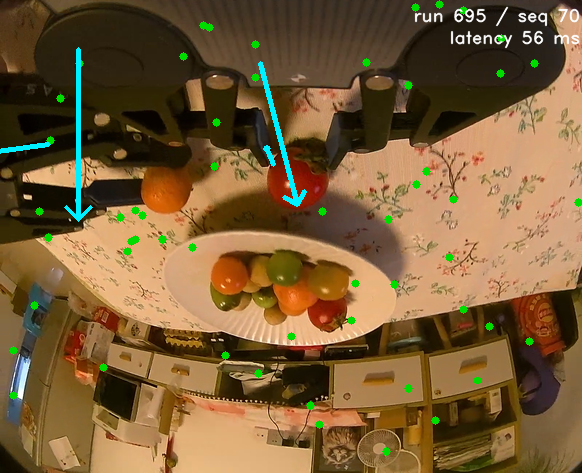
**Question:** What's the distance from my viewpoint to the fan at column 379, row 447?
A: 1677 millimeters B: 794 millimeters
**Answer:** B

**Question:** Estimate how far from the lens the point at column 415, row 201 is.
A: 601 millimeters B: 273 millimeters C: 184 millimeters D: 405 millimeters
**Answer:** C

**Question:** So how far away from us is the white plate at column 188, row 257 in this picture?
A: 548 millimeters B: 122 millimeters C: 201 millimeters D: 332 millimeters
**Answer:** C

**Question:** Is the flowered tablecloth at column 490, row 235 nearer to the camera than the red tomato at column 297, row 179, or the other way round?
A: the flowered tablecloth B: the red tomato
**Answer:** B

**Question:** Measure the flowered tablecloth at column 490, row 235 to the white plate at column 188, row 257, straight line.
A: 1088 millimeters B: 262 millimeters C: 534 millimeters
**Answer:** B

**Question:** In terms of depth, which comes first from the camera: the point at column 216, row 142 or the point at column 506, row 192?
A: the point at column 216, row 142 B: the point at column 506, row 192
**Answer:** A

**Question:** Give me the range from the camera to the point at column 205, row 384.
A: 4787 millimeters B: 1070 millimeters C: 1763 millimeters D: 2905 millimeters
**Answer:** B

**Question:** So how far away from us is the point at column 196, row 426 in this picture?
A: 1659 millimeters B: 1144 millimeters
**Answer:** B

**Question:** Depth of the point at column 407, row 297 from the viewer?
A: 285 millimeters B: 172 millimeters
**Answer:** A

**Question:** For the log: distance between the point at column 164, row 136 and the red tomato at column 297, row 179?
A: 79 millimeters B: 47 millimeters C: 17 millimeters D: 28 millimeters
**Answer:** A

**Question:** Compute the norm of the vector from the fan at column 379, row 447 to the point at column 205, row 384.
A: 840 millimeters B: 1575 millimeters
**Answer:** A

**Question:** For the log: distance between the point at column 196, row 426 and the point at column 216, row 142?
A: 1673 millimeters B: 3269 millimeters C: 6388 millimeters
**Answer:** A

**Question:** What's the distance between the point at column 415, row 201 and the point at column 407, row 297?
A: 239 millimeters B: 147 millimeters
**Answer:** B

